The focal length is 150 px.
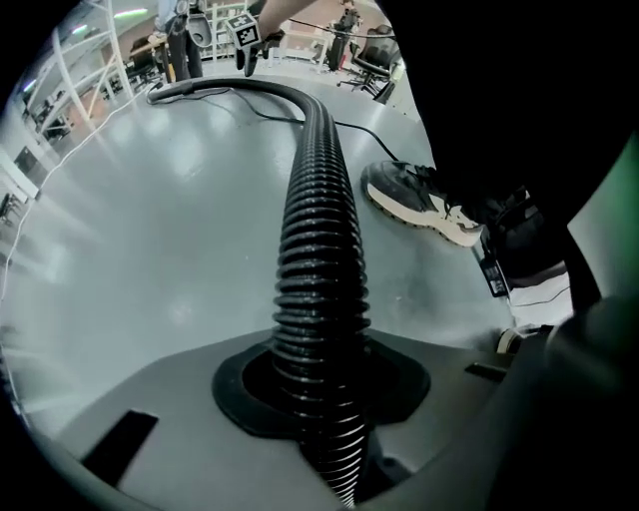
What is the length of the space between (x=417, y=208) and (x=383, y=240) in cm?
8.1

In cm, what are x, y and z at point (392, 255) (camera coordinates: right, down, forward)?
(11.2, 0.5, 21.9)

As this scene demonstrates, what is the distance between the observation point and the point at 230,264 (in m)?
0.16

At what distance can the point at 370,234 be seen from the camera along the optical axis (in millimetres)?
223

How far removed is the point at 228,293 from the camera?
0.15 m

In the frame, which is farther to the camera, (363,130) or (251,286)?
(363,130)

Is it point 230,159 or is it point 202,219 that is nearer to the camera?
point 202,219

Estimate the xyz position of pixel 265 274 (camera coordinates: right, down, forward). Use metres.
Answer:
(-0.065, 0.027, 0.168)

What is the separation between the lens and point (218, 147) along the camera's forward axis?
8.51 inches

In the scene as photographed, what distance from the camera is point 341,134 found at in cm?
31.1

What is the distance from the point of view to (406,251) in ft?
0.74

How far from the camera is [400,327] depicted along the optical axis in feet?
0.61

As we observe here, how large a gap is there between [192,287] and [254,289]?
0.249 feet

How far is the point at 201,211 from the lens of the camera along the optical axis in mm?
173

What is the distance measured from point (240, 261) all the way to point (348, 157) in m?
0.28

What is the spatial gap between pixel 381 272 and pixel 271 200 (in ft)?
0.63

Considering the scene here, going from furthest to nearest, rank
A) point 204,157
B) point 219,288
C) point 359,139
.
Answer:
point 359,139 > point 204,157 > point 219,288

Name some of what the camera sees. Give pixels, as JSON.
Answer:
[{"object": "ribbed black hose", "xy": [319, 249]}]
